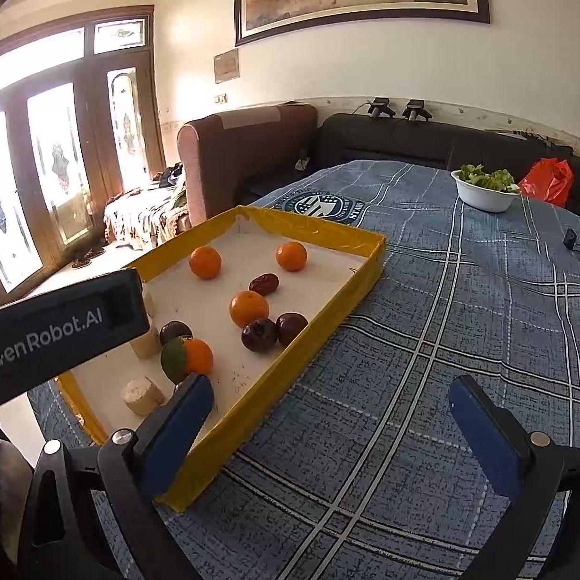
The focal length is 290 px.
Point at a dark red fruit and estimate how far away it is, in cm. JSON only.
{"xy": [291, 323], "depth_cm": 22.9}
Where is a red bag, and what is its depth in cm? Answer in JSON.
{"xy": [548, 182], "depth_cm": 80.7}
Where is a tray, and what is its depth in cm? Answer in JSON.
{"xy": [346, 257], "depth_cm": 34.8}
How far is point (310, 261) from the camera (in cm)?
34.1
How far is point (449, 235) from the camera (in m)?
0.40
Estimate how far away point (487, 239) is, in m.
0.37
